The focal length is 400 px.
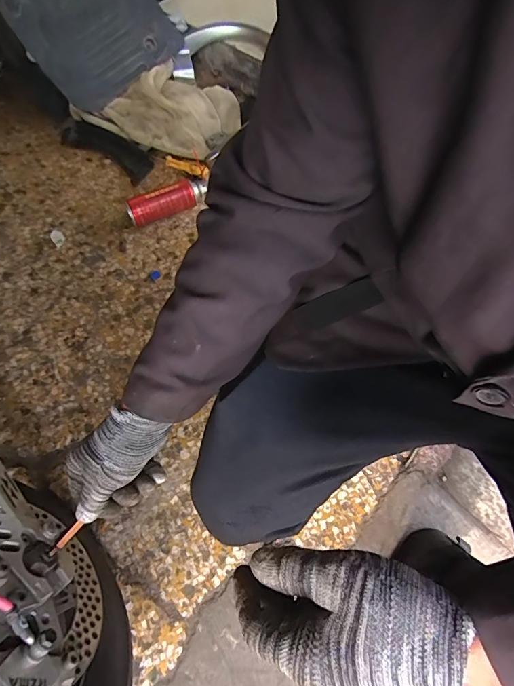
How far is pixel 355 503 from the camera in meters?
0.66

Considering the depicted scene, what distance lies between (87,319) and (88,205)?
312 mm

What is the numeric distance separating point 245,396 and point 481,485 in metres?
0.55

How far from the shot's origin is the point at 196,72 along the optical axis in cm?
113.3

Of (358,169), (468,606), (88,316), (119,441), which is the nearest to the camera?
(468,606)

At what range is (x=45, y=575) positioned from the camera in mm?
378

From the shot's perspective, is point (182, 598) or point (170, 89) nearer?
point (182, 598)

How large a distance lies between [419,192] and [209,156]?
2.763ft

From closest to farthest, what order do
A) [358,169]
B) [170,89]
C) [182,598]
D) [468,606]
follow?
[468,606]
[358,169]
[182,598]
[170,89]

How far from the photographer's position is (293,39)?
225 millimetres

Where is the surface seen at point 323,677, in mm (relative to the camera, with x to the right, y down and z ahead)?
(32, 167, 191)

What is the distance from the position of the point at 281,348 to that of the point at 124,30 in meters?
1.03

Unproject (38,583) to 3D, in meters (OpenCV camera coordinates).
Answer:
(-0.214, 0.234, 0.362)

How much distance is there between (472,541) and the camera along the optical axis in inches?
27.04

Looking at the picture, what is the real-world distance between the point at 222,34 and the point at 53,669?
4.330 ft

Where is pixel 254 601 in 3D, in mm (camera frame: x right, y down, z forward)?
(-2, 158, 234)

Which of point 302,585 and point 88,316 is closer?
point 302,585

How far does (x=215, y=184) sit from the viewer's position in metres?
0.33

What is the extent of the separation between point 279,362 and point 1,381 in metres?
0.59

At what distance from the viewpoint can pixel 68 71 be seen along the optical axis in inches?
37.30

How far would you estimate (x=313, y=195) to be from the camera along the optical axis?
0.29 meters

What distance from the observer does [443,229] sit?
20.1cm

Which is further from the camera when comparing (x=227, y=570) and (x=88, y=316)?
(x=88, y=316)
